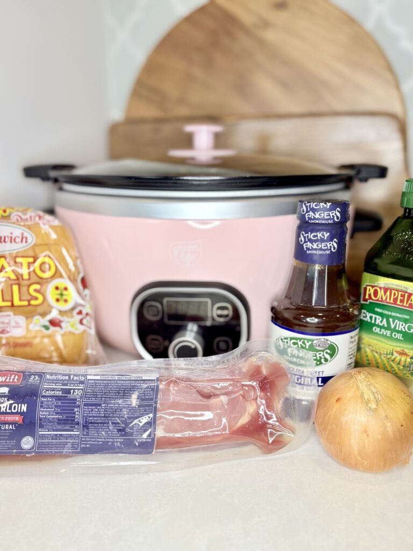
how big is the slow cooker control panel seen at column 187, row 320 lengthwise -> Approximately 13.5cm.
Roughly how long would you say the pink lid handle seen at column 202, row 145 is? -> It's 8.0cm long.
